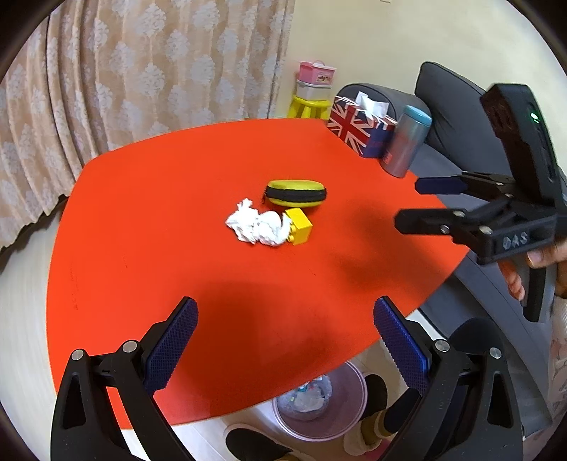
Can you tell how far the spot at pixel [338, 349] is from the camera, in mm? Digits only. 194
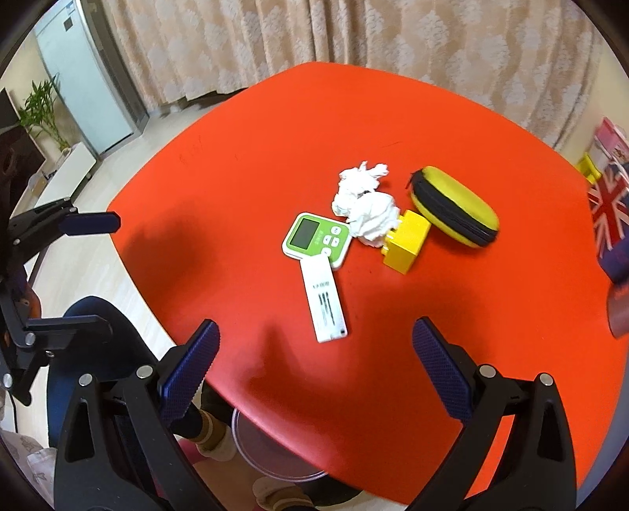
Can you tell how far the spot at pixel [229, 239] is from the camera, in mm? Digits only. 198
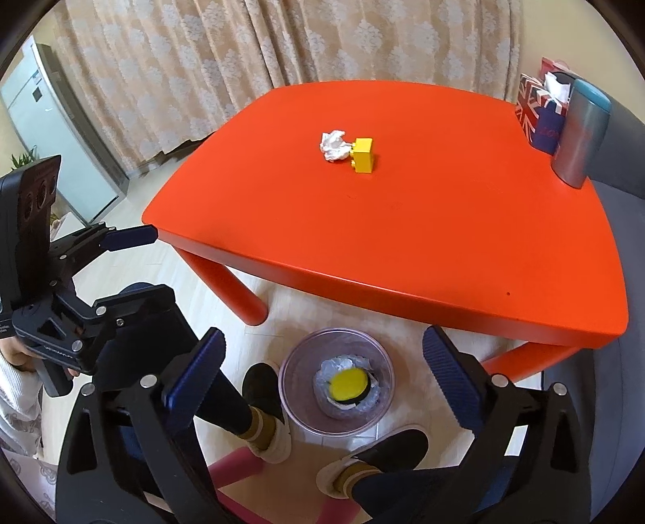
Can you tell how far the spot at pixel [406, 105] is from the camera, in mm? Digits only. 373
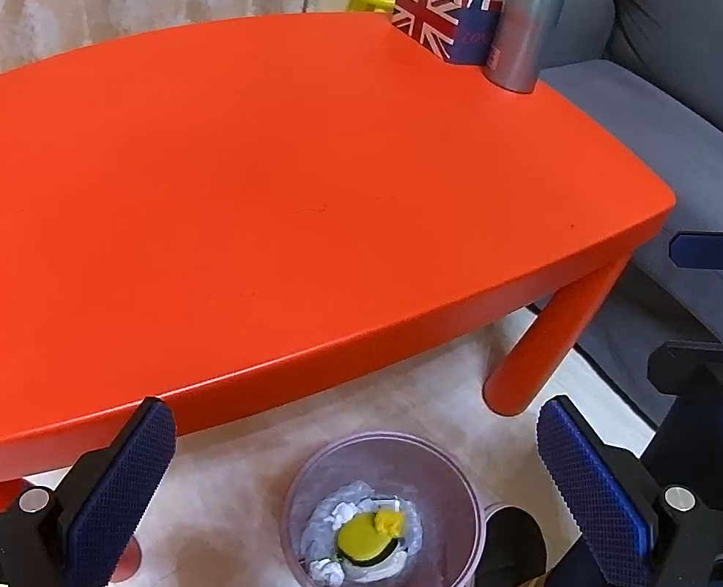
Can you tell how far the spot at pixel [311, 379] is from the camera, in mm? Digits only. 239
